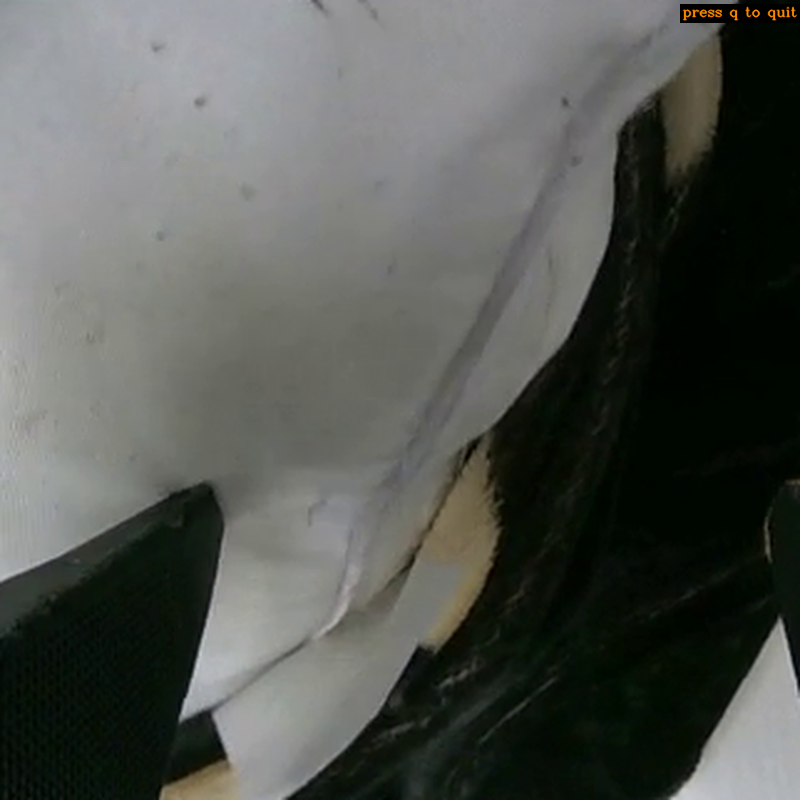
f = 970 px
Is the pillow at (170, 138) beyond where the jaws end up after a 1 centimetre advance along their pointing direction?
yes
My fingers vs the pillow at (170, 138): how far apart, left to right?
4.1 centimetres left
